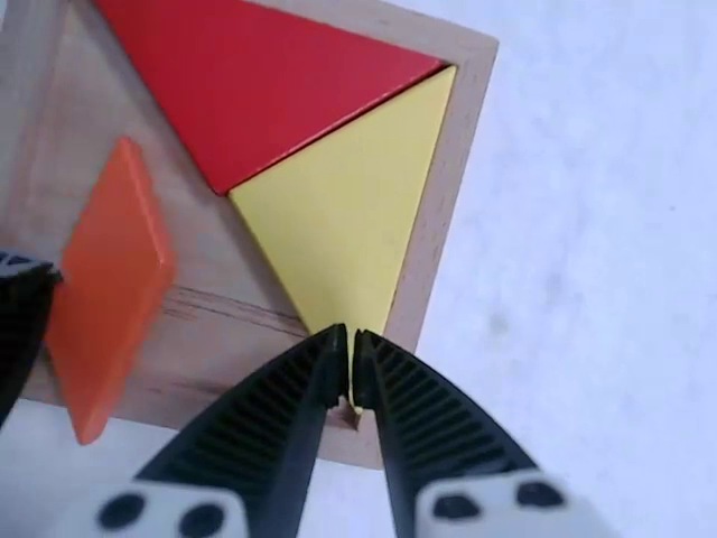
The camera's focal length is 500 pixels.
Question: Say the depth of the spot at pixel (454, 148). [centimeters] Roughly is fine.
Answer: About 13 cm from the camera.

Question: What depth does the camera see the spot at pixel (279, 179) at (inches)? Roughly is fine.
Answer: It's roughly 5 in from the lens.

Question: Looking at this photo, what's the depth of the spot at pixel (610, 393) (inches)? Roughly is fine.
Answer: Somewhere near 6 in.

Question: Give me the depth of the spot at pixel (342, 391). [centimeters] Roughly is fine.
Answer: That's 12 cm.

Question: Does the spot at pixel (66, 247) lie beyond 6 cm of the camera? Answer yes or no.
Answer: yes

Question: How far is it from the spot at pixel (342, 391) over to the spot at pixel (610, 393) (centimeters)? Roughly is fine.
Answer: Close to 9 cm.

